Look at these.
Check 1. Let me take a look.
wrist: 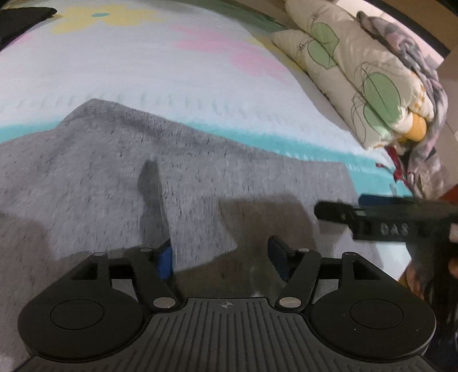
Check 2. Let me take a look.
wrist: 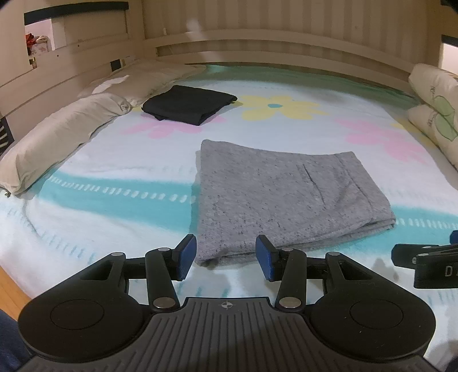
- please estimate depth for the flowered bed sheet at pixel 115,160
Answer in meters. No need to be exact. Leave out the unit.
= 0.43
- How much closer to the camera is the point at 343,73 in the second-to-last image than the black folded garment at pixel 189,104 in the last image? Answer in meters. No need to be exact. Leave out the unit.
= 0.13
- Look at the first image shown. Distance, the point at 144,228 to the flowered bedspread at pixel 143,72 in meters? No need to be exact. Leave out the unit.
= 0.22
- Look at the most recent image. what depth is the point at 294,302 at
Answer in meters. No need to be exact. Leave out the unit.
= 0.06
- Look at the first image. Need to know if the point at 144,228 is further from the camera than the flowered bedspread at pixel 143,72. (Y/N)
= N
